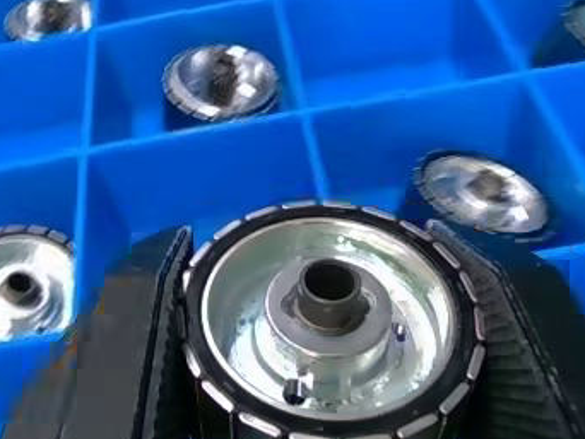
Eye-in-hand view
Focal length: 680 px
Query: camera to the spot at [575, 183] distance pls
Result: It's about 6 inches away.
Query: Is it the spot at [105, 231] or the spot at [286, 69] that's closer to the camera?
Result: It looks like the spot at [105, 231] is nearer.
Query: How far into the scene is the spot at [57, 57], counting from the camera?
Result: About 7 inches.
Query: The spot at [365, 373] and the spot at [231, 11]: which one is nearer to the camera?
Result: The spot at [365, 373] is nearer the lens.
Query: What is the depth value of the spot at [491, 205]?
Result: 6 inches or so.
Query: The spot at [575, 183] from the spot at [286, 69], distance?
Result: About 3 inches, straight-line.
